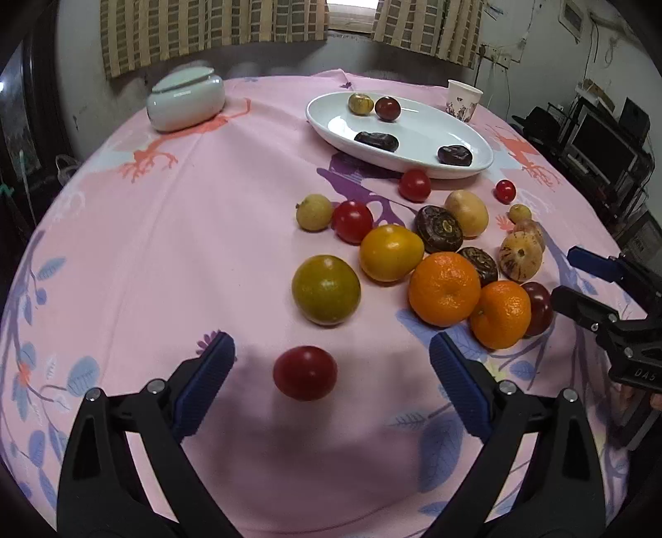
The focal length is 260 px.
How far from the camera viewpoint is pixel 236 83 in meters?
0.435

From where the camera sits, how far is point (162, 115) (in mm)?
273

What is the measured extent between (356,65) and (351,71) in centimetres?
3.9

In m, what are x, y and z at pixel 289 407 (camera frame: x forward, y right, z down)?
(0.119, -0.022, 0.077)

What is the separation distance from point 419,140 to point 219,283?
12.21 inches

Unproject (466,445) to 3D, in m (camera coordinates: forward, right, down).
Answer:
(0.104, 0.080, 0.108)

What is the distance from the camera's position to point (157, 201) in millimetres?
200

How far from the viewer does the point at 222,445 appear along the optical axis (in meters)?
0.099

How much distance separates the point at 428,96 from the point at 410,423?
2.035 ft

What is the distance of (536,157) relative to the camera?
0.348 metres

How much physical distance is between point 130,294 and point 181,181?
0.132 metres

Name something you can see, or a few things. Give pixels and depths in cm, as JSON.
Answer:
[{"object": "small red tomato", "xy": [305, 372], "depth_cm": 11.0}, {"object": "yellow-green fruit", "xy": [326, 290], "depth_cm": 13.0}]

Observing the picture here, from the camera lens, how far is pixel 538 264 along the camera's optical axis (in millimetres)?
161

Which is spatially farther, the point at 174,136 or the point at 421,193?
the point at 174,136

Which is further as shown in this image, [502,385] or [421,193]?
[421,193]

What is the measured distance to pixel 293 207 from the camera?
20.8cm

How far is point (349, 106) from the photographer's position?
0.338 m

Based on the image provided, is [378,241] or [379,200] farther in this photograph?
[379,200]
